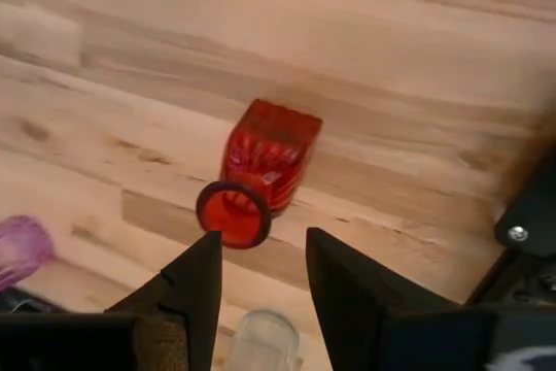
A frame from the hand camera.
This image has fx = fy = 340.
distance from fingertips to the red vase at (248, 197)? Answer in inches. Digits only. 1.8
